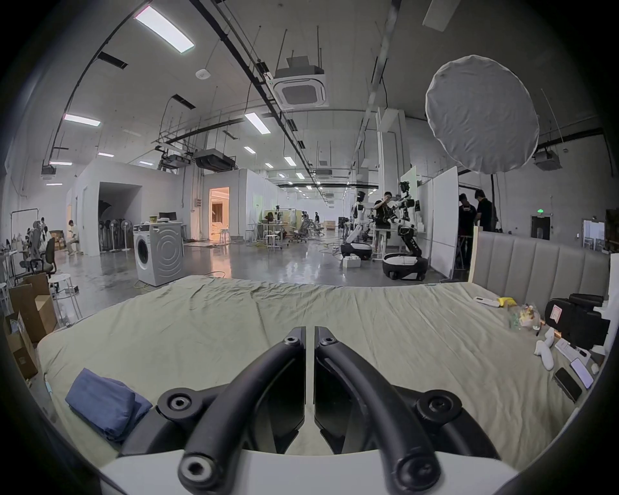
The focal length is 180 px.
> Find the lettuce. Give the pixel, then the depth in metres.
I don't see the lettuce anywhere in the frame.
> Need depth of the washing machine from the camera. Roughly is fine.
Approx. 1.9 m.
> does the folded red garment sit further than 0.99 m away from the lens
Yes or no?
There isn't a folded red garment in this view.
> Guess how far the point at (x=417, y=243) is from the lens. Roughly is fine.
Approx. 3.7 m.
